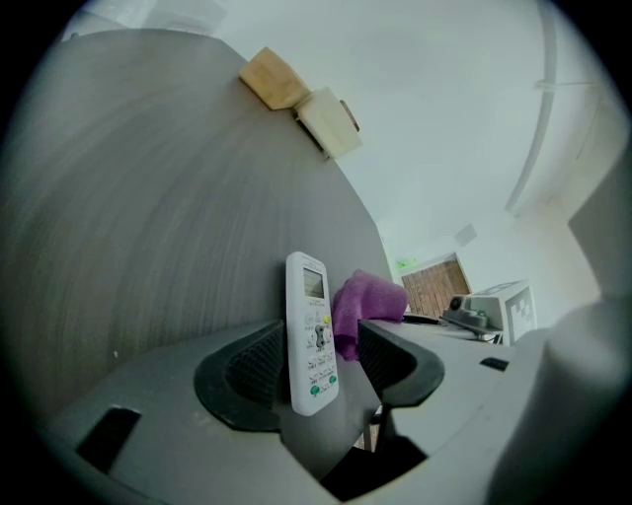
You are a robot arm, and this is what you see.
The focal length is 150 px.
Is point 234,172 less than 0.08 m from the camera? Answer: no
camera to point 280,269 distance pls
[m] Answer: around 0.131 m
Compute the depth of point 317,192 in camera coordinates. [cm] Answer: around 27.4 cm
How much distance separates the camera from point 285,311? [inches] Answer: around 4.7 in
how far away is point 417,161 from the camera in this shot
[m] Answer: around 0.592 m
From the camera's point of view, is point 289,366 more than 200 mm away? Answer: no
